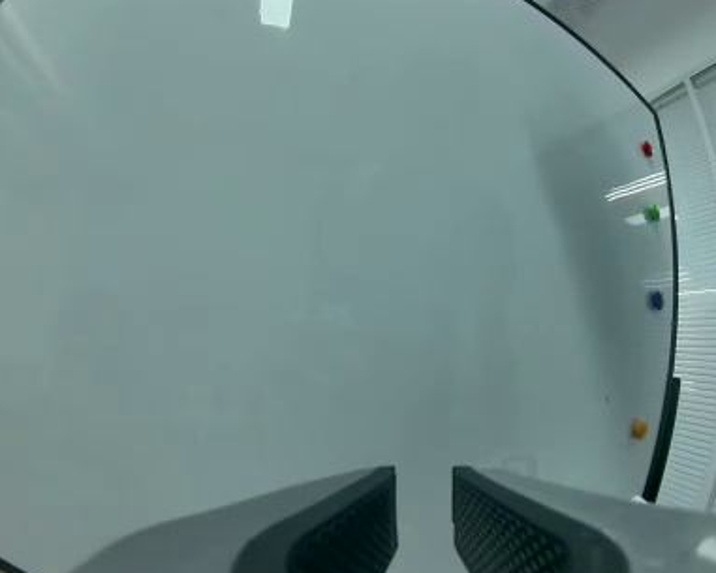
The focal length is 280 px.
Question: Does pixel (666, 160) appear closer to the camera than pixel (425, 254) in this picture? Reply YES or NO.
Answer: NO

Question: Depth of pixel (393, 448) from the viewer? Answer in mm.
Answer: ~179 mm

Question: Calculate the distance from pixel (239, 233) to pixel (666, 160). Answer in mm.
Answer: ~663 mm

Question: depth from camera for pixel (202, 498)
Answer in mm.
Answer: ~154 mm

Question: Could you estimate how far pixel (239, 233) is from the camera? Answer in mm.
Answer: ~185 mm

